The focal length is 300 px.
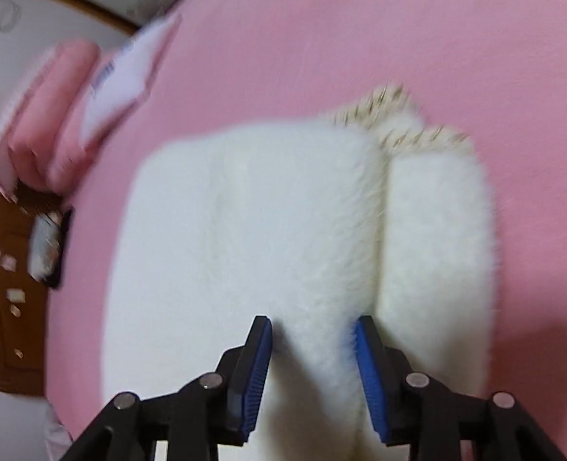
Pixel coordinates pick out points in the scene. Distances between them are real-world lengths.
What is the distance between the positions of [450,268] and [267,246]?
3.55 inches

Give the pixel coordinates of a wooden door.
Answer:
(12,301)

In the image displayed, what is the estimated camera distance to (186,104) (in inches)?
14.73

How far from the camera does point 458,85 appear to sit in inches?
4.81

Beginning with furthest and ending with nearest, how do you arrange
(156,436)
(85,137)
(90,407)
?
(85,137), (90,407), (156,436)

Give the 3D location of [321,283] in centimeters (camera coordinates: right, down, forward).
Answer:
(1.7, 2.4, 13.1)

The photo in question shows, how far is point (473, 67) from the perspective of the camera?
0.12 metres

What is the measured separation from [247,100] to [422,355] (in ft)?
0.81

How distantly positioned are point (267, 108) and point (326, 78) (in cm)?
5.9

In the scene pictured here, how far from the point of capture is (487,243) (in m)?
0.10

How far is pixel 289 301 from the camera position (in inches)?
5.37

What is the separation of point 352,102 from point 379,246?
0.10m

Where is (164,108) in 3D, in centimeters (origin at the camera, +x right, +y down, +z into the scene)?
(-20.8, -20.9, 45.4)

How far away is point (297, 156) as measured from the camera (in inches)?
6.45

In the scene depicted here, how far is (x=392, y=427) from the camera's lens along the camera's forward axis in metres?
0.06

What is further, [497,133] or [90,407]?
[90,407]

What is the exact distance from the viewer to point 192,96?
1.209ft
